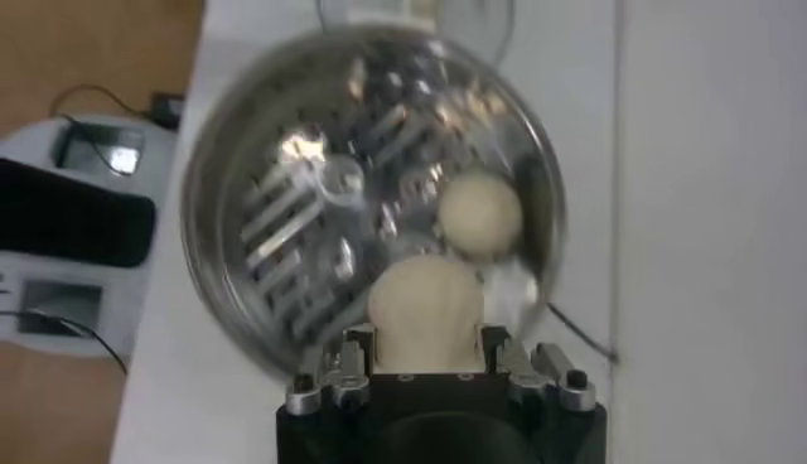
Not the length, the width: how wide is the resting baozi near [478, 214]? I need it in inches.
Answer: Roughly 3.0in.
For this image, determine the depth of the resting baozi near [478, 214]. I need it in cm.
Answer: Roughly 35.0cm.
